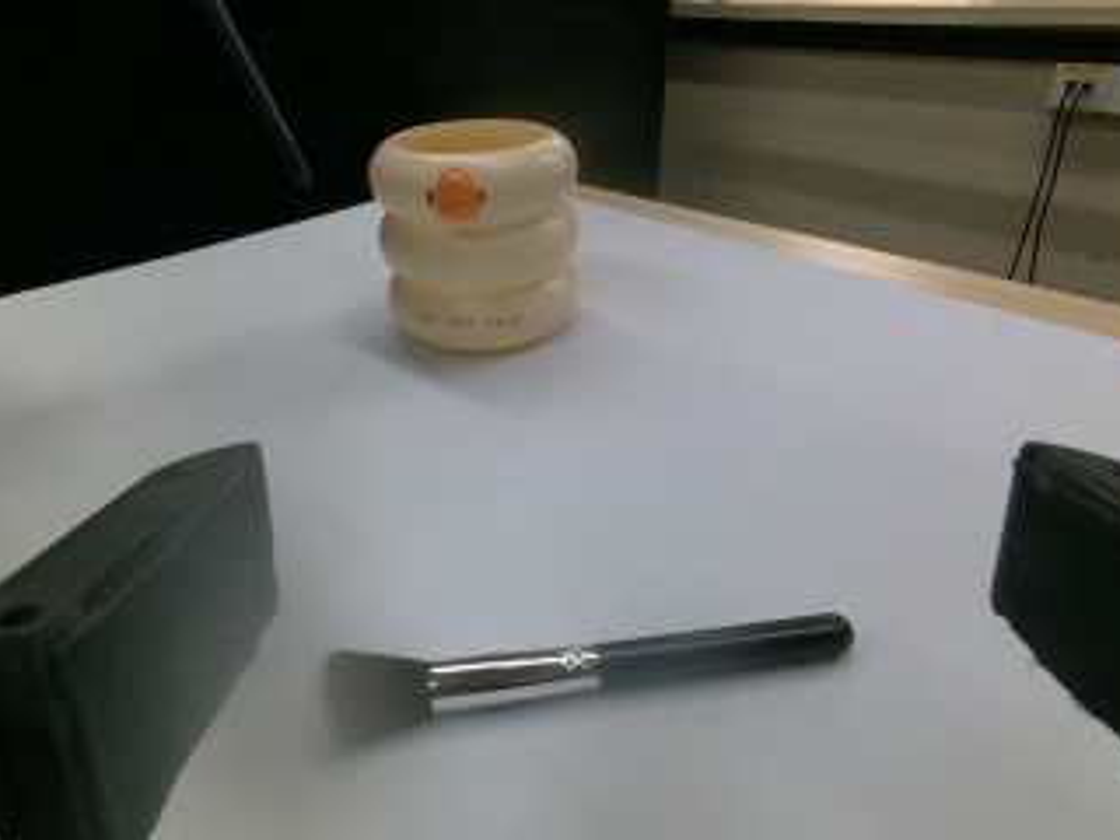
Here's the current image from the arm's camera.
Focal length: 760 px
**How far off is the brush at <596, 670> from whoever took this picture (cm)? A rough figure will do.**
The estimated depth of the brush at <596, 670> from the camera is 20 centimeters.

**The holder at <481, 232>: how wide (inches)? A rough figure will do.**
The real-world width of the holder at <481, 232> is close to 4 inches.

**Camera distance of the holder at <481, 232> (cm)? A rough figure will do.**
In camera coordinates, the holder at <481, 232> has a depth of 35 centimeters.

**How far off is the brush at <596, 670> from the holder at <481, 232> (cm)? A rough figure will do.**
The Euclidean distance from the holder at <481, 232> to the brush at <596, 670> measures 22 centimeters.

